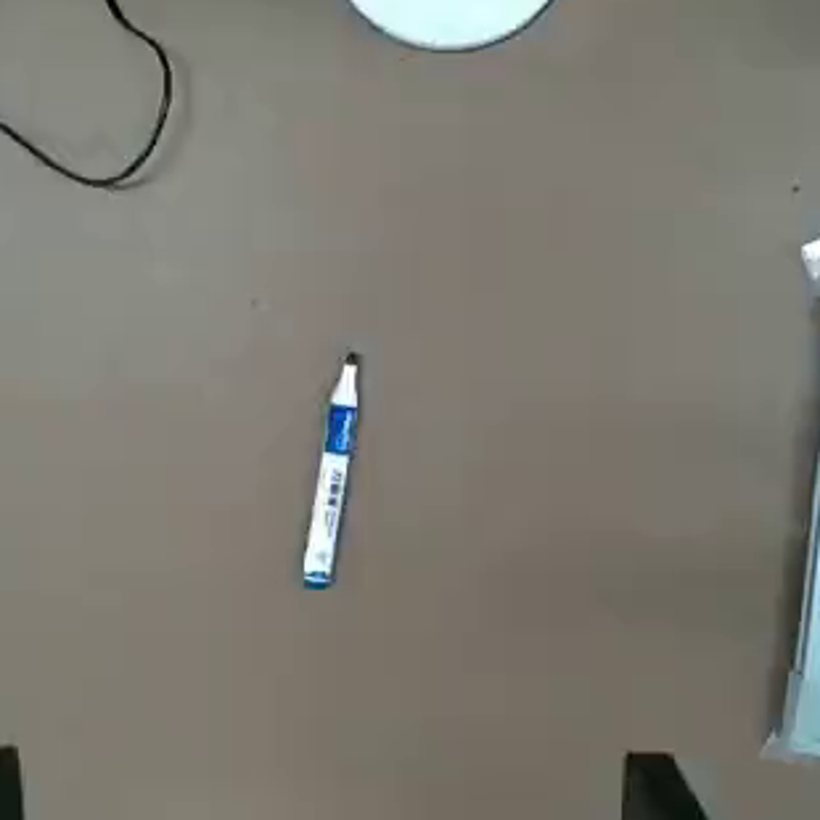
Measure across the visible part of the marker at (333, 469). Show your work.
Actual size ≈ 13.6 cm
Edge pixels: (315, 588), (352, 353)
Size in pixels = √((352 − 315)² + (588 − 353)²) = 238 px
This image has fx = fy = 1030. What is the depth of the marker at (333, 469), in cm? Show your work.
Depth = focal length × actual size ÷ size in pixels = 1030 × 13.6 ÷ 238 = 58.9 cm
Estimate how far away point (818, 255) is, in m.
0.574
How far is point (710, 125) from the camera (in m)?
0.569
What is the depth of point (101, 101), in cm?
57.9
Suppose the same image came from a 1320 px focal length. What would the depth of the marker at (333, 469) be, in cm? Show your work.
Depth = focal length × actual size ÷ size in pixels = 1320 × 13.6 ÷ 238 = 75.4 cm
